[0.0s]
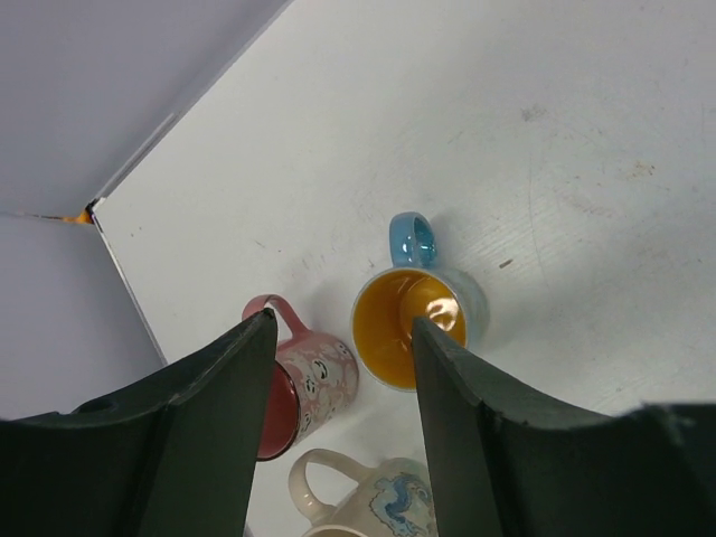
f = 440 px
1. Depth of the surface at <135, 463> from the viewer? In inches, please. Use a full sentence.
The image puts the surface at <135, 463> at a depth of 2.3 inches.
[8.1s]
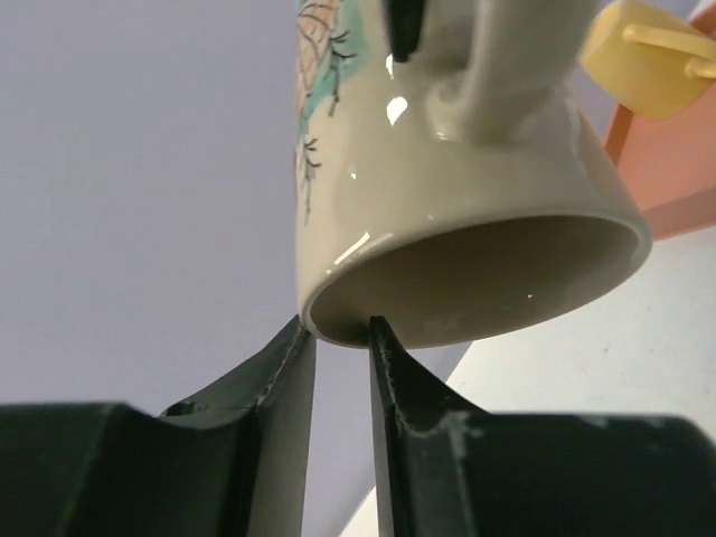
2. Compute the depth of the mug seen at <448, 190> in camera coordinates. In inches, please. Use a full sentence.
The mug seen at <448, 190> is at a depth of 3.5 inches.
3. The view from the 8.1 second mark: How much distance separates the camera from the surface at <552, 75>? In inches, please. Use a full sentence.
The z-distance from the camera to the surface at <552, 75> is 3.0 inches.
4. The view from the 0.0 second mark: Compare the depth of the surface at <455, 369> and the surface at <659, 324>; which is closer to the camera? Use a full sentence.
Of the surface at <659, 324> and the surface at <455, 369>, the one nearer the lens is the surface at <455, 369>.
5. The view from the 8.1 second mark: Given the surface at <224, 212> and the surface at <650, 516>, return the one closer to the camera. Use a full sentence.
Weighing the surface at <224, 212> against the surface at <650, 516> for camera distance, the nearer is the surface at <650, 516>.
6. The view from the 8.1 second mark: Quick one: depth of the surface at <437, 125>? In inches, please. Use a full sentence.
The distance between the camera and the surface at <437, 125> comes out to 3.7 inches.
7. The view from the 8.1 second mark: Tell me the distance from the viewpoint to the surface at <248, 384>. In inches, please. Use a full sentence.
In camera coordinates, the surface at <248, 384> has a depth of 3.4 inches.
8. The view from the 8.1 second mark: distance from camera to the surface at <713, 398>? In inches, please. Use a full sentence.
The surface at <713, 398> has a depth from the camera of 11.0 inches.
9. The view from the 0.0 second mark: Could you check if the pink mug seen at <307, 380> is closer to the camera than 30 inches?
yep
